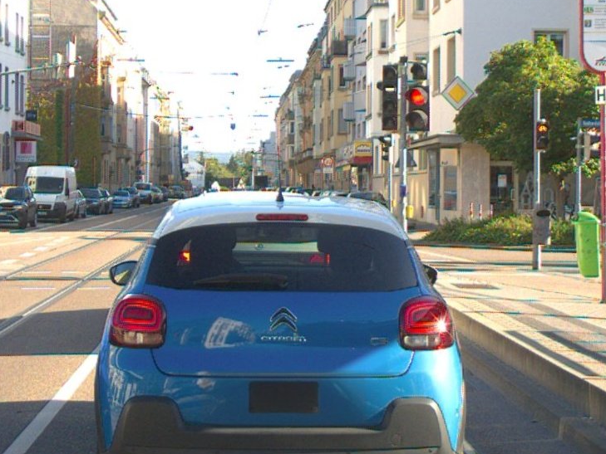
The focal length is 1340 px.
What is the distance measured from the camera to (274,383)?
18.9ft

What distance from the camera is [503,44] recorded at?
48.6 meters

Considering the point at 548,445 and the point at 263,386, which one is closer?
the point at 263,386

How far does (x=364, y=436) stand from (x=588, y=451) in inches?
102

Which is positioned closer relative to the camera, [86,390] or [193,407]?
[193,407]

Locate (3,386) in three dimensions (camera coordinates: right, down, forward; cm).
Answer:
(-233, 118, 1044)

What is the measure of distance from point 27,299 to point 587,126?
23.6 metres

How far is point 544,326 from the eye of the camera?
1190 centimetres

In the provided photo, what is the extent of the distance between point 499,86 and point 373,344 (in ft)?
115

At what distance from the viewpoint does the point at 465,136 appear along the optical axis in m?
42.2

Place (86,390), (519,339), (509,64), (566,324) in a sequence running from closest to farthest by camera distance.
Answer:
(86,390)
(519,339)
(566,324)
(509,64)

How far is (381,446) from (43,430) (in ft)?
11.1

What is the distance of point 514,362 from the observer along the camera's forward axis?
11018mm

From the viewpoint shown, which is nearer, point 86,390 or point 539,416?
point 539,416

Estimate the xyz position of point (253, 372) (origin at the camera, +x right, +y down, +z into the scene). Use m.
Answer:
(-0.21, 0.59, 5.76)

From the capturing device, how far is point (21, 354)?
1239cm

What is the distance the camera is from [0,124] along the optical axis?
66642 millimetres

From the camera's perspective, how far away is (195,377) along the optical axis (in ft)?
19.0

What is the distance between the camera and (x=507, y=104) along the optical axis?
38.8 meters

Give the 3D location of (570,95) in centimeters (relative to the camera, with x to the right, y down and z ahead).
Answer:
(764, -360, 3840)

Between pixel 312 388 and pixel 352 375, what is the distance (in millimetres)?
184

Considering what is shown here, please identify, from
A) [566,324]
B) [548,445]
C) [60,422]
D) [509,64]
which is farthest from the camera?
[509,64]

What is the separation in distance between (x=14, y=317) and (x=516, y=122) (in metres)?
25.0
